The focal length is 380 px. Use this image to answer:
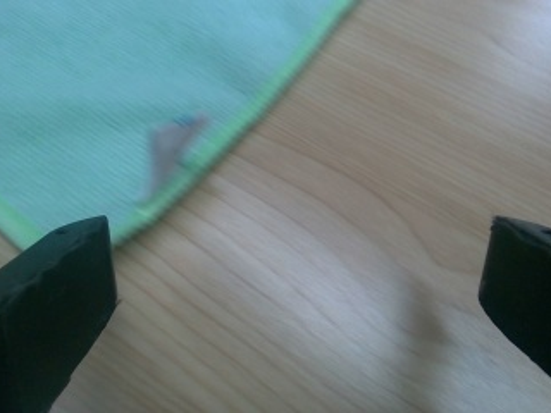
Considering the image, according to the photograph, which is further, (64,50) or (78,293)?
(64,50)

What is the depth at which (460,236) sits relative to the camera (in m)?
0.126

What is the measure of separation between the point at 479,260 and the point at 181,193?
10.2 centimetres

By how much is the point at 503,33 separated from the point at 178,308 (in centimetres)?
17.8

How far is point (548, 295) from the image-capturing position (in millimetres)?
71

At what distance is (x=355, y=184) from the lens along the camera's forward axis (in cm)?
13.4

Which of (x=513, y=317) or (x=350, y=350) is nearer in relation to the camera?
(x=513, y=317)

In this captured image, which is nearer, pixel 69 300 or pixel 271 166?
pixel 69 300

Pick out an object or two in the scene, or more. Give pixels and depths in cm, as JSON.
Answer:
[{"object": "small tag", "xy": [166, 148], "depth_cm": 13.9}]

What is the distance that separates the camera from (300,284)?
11.8 cm

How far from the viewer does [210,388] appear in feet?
0.344

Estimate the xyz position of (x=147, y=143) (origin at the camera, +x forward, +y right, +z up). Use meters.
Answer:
(0.139, -0.048, 0.024)

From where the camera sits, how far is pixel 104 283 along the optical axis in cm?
7.7

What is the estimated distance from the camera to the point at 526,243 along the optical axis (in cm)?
7.5

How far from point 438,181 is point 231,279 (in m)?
0.080

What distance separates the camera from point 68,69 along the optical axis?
0.156 meters

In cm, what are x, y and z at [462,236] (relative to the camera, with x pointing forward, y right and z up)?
(12.6, 6.2, -1.0)

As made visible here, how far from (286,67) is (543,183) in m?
0.106
